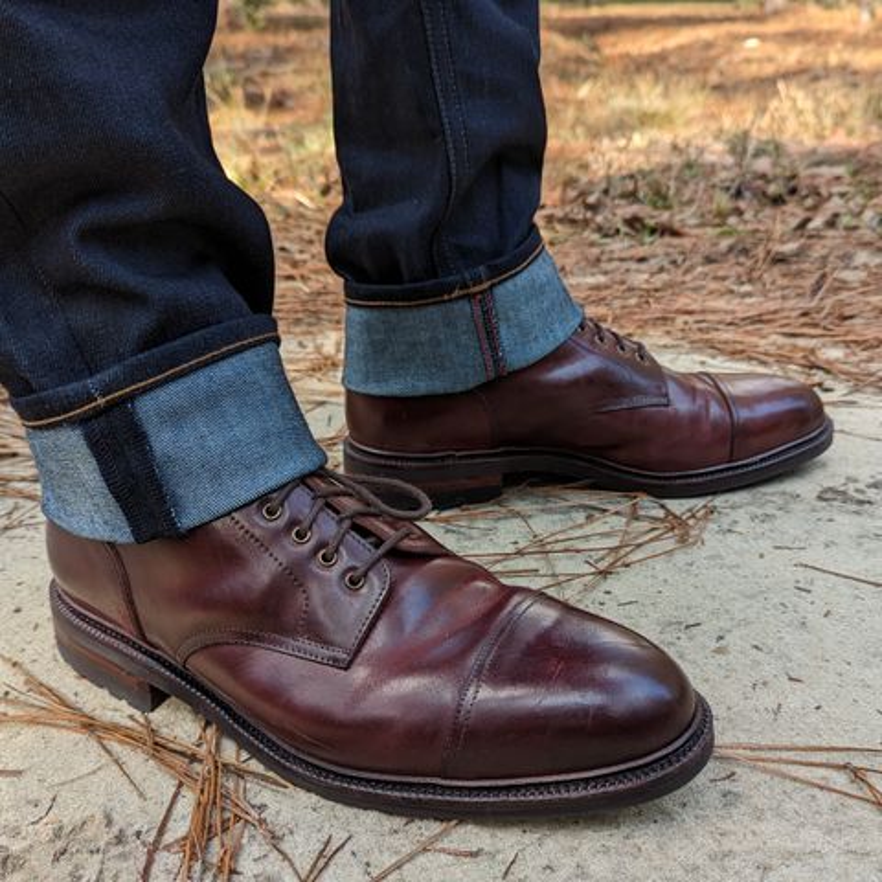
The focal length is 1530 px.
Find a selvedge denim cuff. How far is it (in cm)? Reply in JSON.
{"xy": [175, 451], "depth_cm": 64.0}
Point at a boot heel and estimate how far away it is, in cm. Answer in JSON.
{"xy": [427, 476], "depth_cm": 90.0}
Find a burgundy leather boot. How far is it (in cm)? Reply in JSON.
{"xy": [379, 660], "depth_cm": 63.7}
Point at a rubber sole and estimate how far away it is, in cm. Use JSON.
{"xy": [359, 787], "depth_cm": 63.2}
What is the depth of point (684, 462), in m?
0.900
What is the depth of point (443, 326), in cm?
85.3
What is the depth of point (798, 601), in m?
0.761
